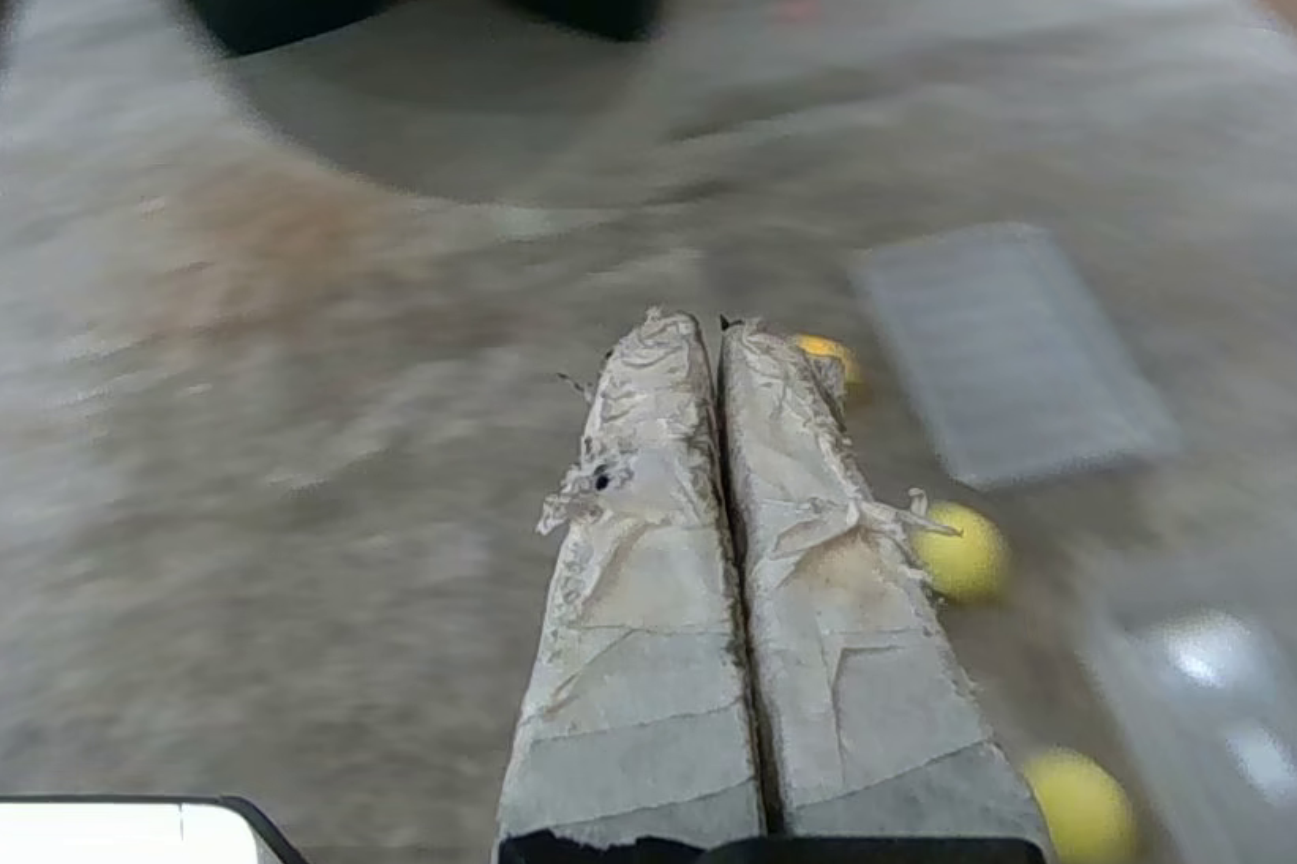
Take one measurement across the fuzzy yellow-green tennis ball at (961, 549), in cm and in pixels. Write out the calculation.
Actual span ≈ 7.0 cm
Edge pixels: (961, 506), (961, 602)
Span in the image = 602 - 506 = 96 px
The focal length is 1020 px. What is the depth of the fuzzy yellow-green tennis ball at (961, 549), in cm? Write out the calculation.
Depth = focal length × actual span / span in the image = 1020 × 7.0 / 96 = 74.4 cm
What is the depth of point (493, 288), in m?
1.009
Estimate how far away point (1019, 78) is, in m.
1.147
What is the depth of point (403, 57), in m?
1.259
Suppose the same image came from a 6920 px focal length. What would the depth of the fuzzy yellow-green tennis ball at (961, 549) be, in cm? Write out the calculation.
Depth = focal length × actual span / span in the image = 6920 × 7.0 / 96 = 504.6 cm
